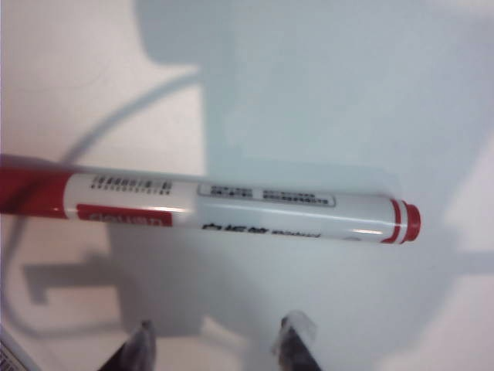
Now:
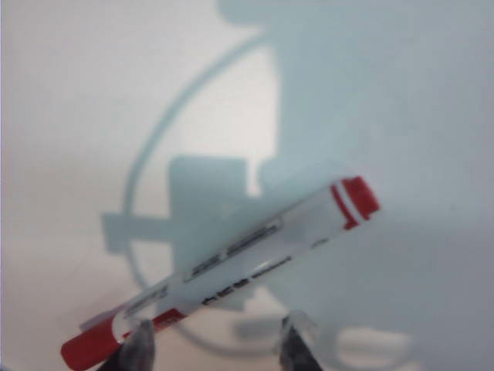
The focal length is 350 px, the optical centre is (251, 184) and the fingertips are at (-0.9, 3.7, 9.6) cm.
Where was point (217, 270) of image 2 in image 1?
[244, 205]
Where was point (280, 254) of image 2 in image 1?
[314, 228]
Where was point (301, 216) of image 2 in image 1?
[356, 207]
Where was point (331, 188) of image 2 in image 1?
[393, 202]
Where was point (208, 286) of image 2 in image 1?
[225, 214]
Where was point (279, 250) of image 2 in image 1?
[317, 223]
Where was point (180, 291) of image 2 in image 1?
[189, 200]
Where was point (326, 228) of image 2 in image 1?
[372, 230]
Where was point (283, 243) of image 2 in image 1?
[325, 220]
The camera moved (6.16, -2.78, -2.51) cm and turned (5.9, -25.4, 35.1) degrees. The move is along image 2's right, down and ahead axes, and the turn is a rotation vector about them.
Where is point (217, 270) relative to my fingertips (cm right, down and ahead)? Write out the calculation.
In image 1: (244, 205)
Lens distortion: small
Corrected for the turn = (244, 205) rotated by (-5.9, 25.4, -35.1) degrees = (426, 194)
Parallax in x = 426 − 217 = 209 px
Pixels from centre = 426 − 251 = 175 px
Depth = (focal length × move right − pixels from centre × move ahead) / parallax = (350 × 6.16 − 175 × (-2.51)) / 209 = (2156 − (-439.25)) / 209 = 2595.25 / 209 = 12.4 cm
Right of the camera = (x − centre x) × depth / focal length = (217 − 251) × 12.4 / 350 = -1.2 cm
Down from the camera = (y − centre y) × depth / focal length = (270 − 184) × 12.4 / 350 = 3.0 cm
From the fingertips = (right, down, depth) − fingertips = (-1.2, 3.0, 12.4) − (-0.9, 3.7, 9.6) = (-0.3, -0.7, 2.8) cm
Is that point where the fingertips would close? no
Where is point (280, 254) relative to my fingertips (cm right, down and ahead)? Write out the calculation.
In image 1: (314, 228)
Lens distortion: small
Corrected for the turn = (314, 228) rotated by (-5.9, 25.4, -35.1) degrees = (524, 168)
Parallax in x = 524 − 280 = 244 px
Pixels from centre = 524 − 251 = 273 px
Depth = (focal length × move right − pixels from centre × move ahead) / parallax = (350 × 6.16 − 273 × (-2.51)) / 244 = (2156 − (-685.23)) / 244 = 2841.23 / 244 = 11.6 cm
Right of the camera = (x − centre x) × depth / focal length = (280 − 251) × 11.6 / 350 = 1.0 cm
Down from the camera = (y − centre y) × depth / focal length = (254 − 184) × 11.6 / 350 = 2.3 cm
From the fingertips = (right, down, depth) − fingertips = (1.0, 2.3, 11.6) − (-0.9, 3.7, 9.6) = (1.9, -1.4, 2.0) cm
Is that point where the fingertips would close? no
